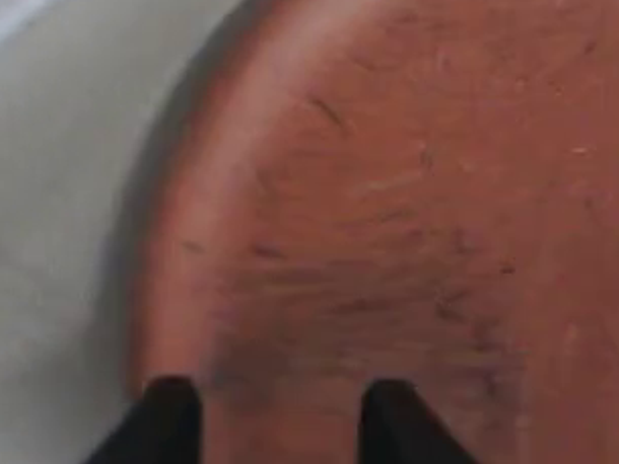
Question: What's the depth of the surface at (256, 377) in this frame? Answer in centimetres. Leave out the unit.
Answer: 15.4

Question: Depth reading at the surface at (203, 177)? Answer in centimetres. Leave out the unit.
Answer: 14.8

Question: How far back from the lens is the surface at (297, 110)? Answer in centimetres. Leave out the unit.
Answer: 15.2

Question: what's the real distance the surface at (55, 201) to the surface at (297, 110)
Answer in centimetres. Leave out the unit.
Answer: 4.0

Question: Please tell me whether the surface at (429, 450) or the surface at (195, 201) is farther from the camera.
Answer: surface at (195, 201)

